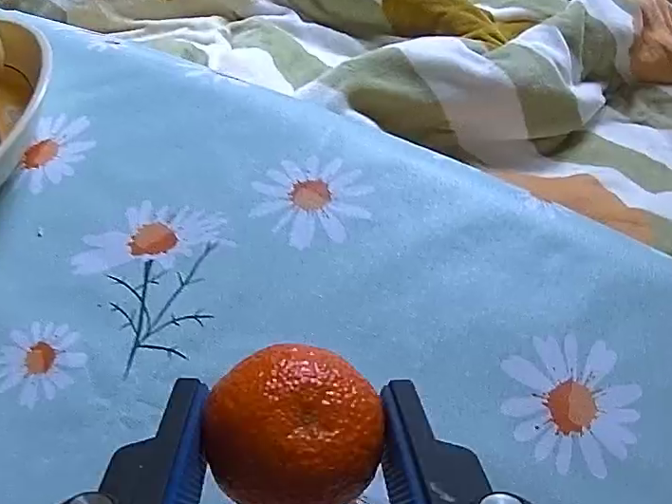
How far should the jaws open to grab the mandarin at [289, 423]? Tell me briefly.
Maybe 0.035 meters.

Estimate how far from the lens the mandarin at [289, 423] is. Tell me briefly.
Looks like 0.102 meters.

